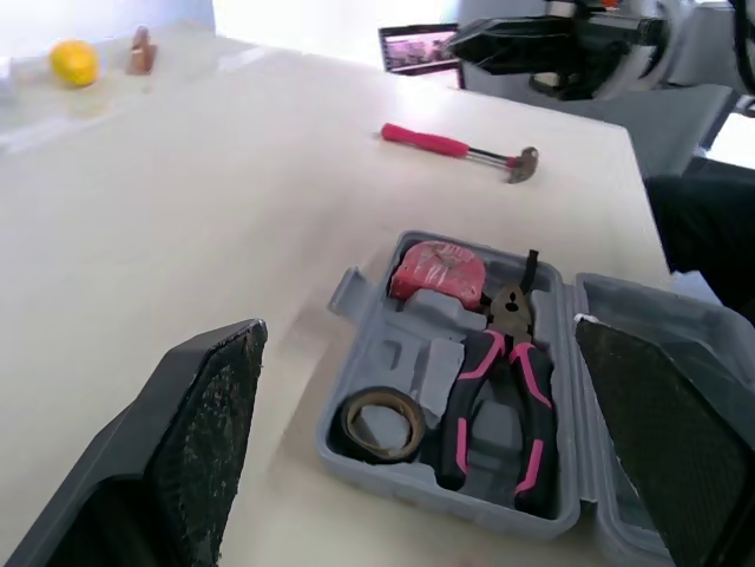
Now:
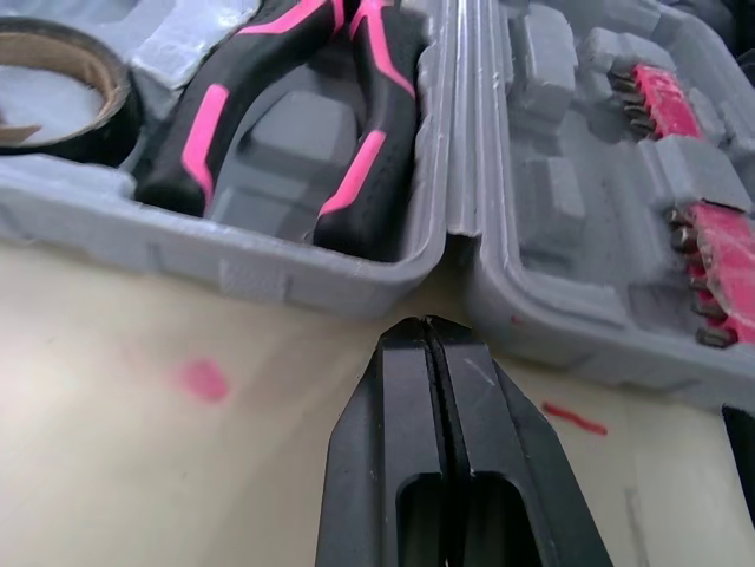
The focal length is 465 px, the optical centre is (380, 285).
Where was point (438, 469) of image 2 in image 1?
out of view
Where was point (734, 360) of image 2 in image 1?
out of view
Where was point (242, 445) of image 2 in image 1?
out of view
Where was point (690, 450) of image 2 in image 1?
out of view
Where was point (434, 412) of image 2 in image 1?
out of view
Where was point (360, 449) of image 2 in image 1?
out of view
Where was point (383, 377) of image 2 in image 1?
out of view
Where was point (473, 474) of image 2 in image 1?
out of view
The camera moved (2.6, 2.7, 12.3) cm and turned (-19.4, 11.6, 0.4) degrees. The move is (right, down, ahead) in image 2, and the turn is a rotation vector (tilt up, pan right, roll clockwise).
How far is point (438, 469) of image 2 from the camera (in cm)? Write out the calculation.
Match in image 1: out of view, so can't triangulate
Depth ~ 5.7 cm
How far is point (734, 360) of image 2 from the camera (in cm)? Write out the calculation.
Match in image 1: out of view, so can't triangulate
Depth ~ 8.6 cm
